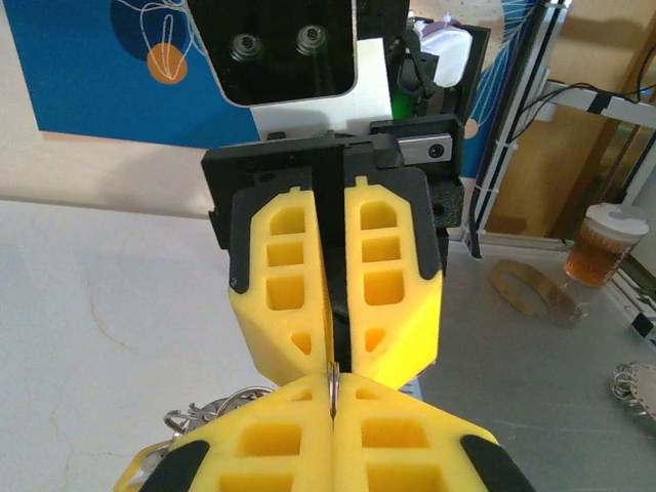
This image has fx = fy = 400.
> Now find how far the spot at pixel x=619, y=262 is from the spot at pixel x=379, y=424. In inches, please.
31 inches
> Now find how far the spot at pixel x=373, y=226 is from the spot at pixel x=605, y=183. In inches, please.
42 inches
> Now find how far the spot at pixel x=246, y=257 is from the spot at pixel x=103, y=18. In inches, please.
26 inches
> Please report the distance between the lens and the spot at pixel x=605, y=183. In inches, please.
38 inches
